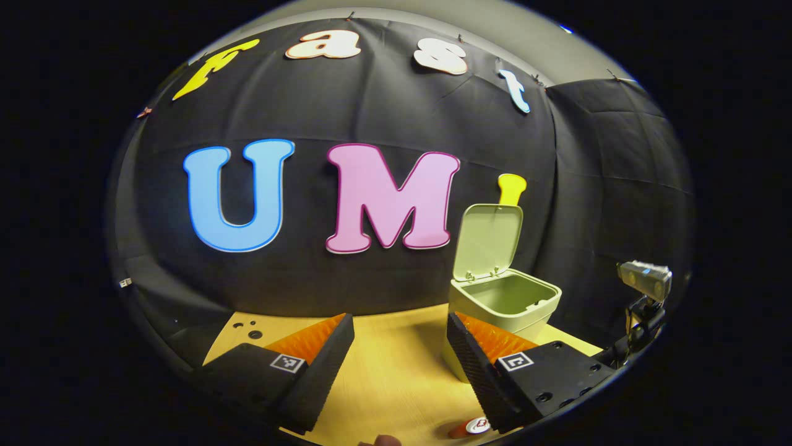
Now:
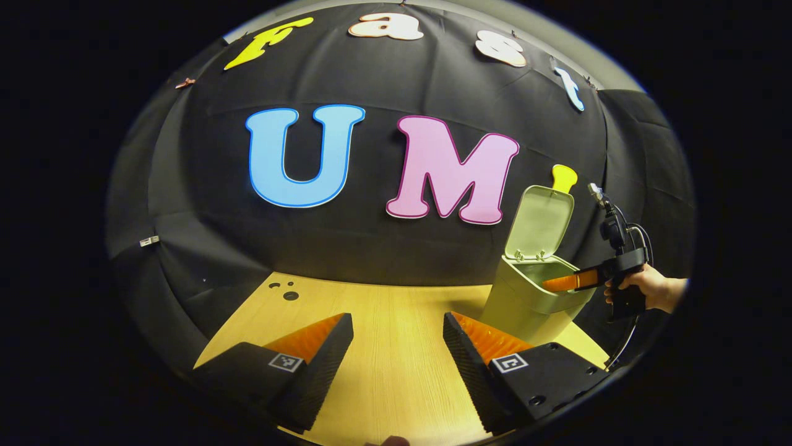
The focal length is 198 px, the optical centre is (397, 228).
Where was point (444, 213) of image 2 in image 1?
[387, 243]
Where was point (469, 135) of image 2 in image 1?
[405, 157]
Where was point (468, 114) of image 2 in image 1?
[403, 135]
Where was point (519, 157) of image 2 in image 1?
[461, 173]
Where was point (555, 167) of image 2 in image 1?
[501, 177]
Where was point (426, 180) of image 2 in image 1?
[363, 212]
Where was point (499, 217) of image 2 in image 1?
[447, 238]
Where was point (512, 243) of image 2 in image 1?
[460, 265]
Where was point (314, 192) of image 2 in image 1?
[252, 235]
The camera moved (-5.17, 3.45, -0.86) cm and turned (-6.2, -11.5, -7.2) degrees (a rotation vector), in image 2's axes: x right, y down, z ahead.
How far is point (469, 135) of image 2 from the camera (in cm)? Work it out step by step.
In image 1: (405, 157)
Lens distortion: too large to triangulate
Estimated depth ~ 44.8 cm
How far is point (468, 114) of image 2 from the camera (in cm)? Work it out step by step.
In image 1: (403, 135)
Lens distortion: too large to triangulate
Estimated depth ~ 42.3 cm
